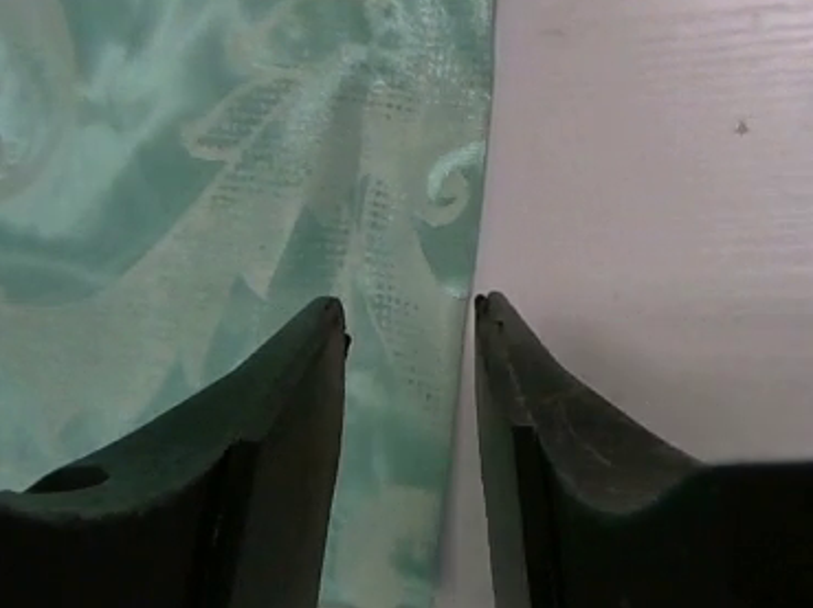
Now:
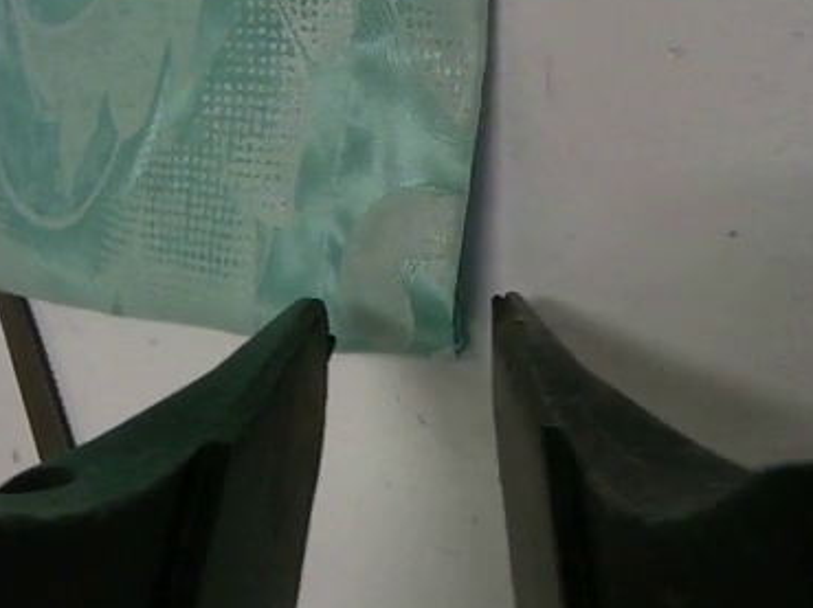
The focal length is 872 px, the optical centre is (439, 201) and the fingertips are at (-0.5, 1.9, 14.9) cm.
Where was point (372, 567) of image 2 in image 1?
out of view
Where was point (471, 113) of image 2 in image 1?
[446, 429]
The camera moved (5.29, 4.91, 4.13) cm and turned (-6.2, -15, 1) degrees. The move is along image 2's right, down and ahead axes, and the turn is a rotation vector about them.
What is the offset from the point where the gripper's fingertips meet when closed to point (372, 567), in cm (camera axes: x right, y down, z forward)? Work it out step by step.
Same point in image 1: out of view, so can't triangulate
Depth ≈ 18.8 cm
Right of the camera = (x - centre x) × depth / focal length = (372 - 439) × 18.8 / 872 = -1.4 cm
Down from the camera = (y - centre y) × depth / focal length = (567 - 201) × 18.8 / 872 = 7.9 cm
From the fingertips = (right, down, depth) - fingertips = (-1.4, 7.9, 18.8) - (-0.5, 1.9, 14.9) = (-0.9, 6.0, 3.9) cm
Would the fingertips close on that exact spot? no
